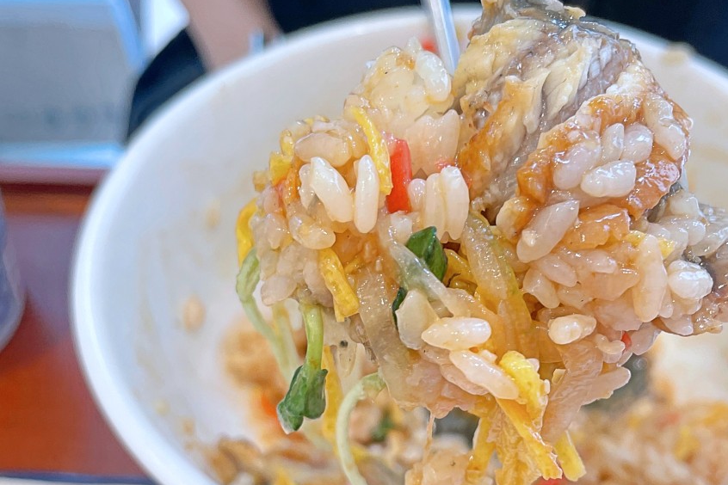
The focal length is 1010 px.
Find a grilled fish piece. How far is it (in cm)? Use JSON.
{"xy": [527, 80], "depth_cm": 16.1}
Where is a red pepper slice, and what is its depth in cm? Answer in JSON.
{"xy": [399, 177], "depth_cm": 16.2}
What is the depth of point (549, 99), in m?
0.158
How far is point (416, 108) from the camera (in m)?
0.165
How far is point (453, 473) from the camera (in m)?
0.176
